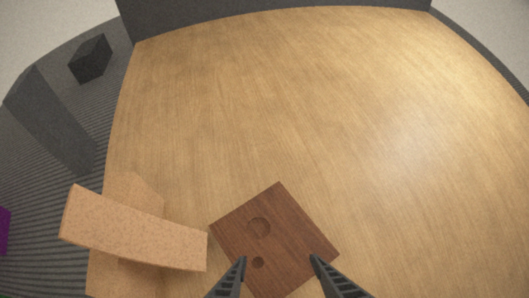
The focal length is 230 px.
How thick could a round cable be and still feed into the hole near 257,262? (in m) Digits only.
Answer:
0.012
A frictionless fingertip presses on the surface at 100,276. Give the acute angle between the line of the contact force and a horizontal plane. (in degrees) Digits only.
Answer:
90
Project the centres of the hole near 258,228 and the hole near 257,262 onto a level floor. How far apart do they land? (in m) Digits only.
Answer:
0.035
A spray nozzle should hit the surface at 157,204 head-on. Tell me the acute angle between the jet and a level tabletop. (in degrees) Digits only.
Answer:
0
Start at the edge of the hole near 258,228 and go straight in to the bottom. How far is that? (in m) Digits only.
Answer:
0.004
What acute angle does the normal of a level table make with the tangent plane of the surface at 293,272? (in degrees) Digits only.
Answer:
90
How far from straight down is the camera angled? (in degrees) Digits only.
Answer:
34
